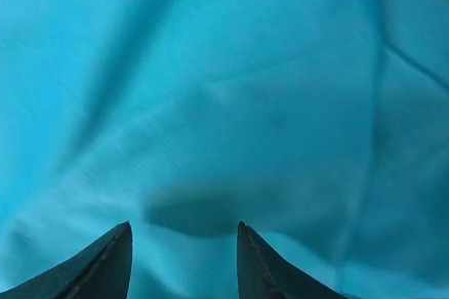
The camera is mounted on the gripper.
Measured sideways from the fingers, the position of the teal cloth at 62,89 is 4.8cm left.
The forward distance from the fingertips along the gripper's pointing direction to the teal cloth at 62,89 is 4.9cm.
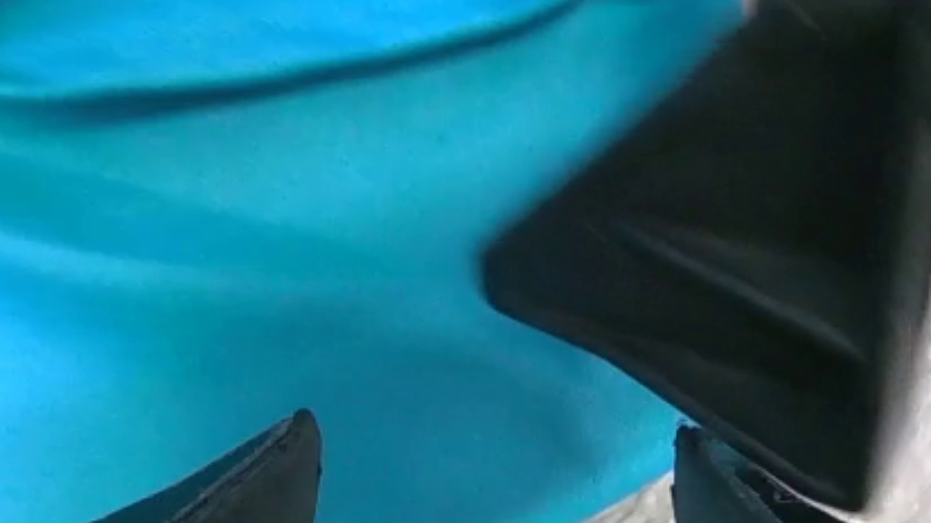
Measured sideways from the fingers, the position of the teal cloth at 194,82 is 5.7cm left.
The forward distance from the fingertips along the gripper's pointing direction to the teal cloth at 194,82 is 5.8cm.
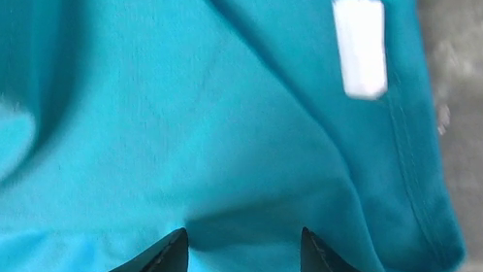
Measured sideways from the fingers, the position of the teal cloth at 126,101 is 4.0cm left.
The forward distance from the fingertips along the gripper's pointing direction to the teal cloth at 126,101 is 2.8cm.
